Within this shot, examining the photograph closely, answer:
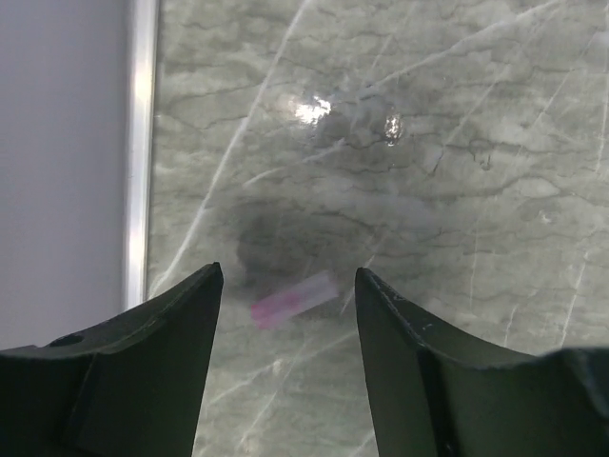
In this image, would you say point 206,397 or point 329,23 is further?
point 206,397

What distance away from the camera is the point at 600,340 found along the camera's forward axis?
15.8 centimetres

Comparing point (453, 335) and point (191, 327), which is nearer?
point (453, 335)

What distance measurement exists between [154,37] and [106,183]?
0.219ft

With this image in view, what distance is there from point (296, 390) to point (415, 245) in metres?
0.092

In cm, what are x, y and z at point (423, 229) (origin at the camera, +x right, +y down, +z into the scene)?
(5.1, 0.0, 15.6)

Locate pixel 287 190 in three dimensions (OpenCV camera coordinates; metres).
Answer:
(-0.007, -0.017, 0.159)

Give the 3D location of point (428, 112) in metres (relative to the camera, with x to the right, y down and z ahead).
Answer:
(0.049, -0.046, 0.144)

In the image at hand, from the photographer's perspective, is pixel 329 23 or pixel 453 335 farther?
pixel 329 23

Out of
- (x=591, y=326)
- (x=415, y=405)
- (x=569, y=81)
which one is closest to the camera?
(x=415, y=405)

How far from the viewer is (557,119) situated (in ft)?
0.458

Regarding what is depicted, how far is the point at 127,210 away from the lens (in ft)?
0.567

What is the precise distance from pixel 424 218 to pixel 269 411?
12.2 centimetres

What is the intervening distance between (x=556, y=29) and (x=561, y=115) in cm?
3.1

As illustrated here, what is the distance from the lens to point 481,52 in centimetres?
13.7

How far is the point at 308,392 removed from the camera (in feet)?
0.597

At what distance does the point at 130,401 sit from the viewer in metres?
0.072

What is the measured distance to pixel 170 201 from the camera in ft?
0.546

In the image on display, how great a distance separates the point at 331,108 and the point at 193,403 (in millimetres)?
116

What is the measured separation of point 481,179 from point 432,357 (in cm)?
10.5

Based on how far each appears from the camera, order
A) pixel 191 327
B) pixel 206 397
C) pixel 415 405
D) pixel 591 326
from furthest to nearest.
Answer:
pixel 206 397 > pixel 591 326 > pixel 191 327 > pixel 415 405

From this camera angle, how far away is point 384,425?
10.0cm

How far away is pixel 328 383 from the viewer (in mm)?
179
